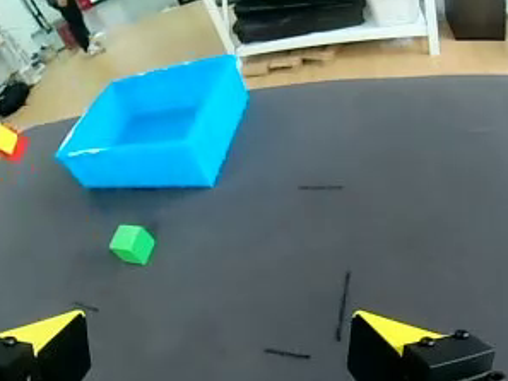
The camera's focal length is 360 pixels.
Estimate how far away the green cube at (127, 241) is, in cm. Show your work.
Real span ≈ 4.7 cm
Endpoints: (113, 234), (153, 254)
Apparent span = √((153 - 113)² + (254 - 234)²) = 45 px
Depth = focal length · real span / apparent span = 360 · 4.7 / 45 = 37.6 cm
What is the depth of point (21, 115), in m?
3.250
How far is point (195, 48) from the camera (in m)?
2.528
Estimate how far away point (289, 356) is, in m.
0.251
